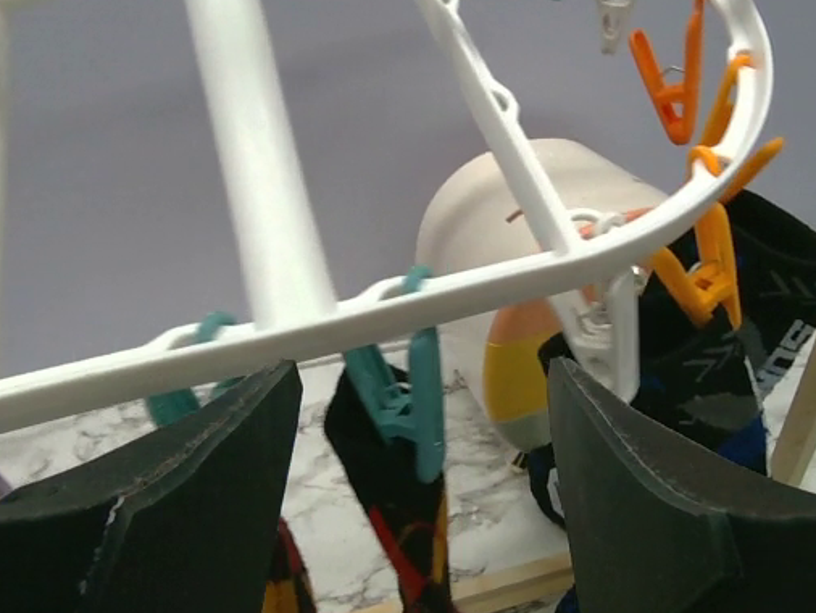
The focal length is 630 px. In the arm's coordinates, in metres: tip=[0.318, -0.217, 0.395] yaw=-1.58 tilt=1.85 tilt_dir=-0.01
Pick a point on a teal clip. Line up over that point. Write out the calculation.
Teal clip: at (402, 413)
Spot straight below the gripper: (437, 577)
Gap right in the picture: about -0.008 m
Gap up in the picture: about 0.014 m
Picture right, in the arm's axes = (cos(yaw), sin(yaw)) = (cos(-1.58), sin(-1.58)) = (-0.009, -1.000)
Picture up, in the arm's axes = (-sin(yaw), cos(yaw)) = (1.000, -0.009)
Move = gap right * picture right + gap up * picture up = -0.008 * (-0.009, -1.000) + 0.014 * (1.000, -0.009) = (0.014, 0.008) m
New position = tip + move = (0.318, -0.217) + (0.014, 0.008) = (0.332, -0.209) m
Length of the move = sqrt(0.014^2 + 0.008^2) = 0.016 m
Lined up before the move (within 0.02 m)? 0.016 < 0.02, so yes
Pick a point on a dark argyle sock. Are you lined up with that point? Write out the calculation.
Dark argyle sock: at (405, 510)
Spot straight below the gripper: (437, 577)
Gap right in the picture: about -0.009 m
Gap up in the picture: about 0.006 m
Picture right, in the arm's axes = (cos(yaw), sin(yaw)) = (cos(-1.58), sin(-1.58)) = (-0.009, -1.000)
Picture up, in the arm's axes = (-sin(yaw), cos(yaw)) = (1.000, -0.009)
Move = gap right * picture right + gap up * picture up = -0.009 * (-0.009, -1.000) + 0.006 * (1.000, -0.009) = (0.006, 0.009) m
New position = tip + move = (0.318, -0.217) + (0.006, 0.009) = (0.324, -0.208) m
Length of the move = sqrt(0.006^2 + 0.009^2) = 0.011 m
Lined up (within 0.02 m)? 0.011 < 0.02, so yes
